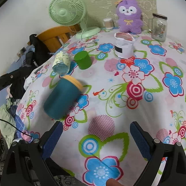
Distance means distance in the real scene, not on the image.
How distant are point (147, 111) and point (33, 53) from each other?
107.9 cm

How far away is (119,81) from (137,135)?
0.543 feet

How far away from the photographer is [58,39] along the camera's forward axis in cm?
74.9

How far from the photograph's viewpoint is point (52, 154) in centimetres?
17.5

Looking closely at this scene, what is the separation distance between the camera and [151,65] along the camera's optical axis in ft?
0.728

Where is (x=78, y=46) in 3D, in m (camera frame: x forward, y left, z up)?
(0.413, 0.080, 0.245)

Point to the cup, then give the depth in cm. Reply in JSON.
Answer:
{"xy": [62, 98], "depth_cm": 19.5}

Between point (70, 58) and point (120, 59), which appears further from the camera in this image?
point (70, 58)

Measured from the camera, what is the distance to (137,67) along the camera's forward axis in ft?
0.763

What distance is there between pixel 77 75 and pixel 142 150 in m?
0.272

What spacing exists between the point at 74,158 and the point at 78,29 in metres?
0.768

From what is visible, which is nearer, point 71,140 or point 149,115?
point 149,115

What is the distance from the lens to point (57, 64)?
268mm

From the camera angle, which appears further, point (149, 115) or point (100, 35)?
point (100, 35)

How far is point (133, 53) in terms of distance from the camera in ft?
0.884

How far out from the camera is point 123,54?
25.3 centimetres

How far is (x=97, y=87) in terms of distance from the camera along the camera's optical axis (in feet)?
0.782

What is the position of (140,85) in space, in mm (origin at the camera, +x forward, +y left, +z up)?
(202, -122, 21)
